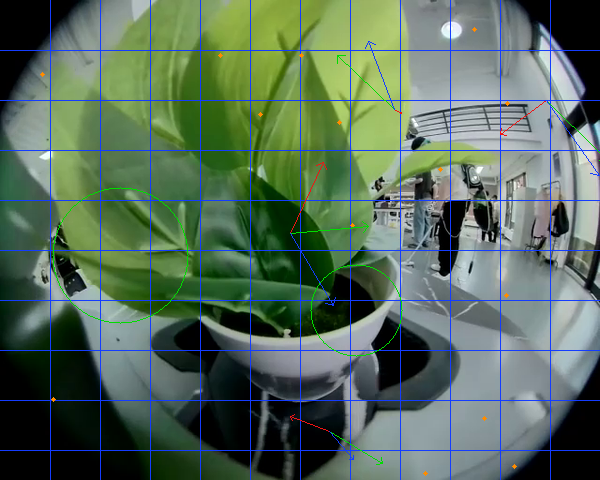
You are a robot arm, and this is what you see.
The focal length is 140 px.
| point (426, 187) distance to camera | 6.2 ft. |
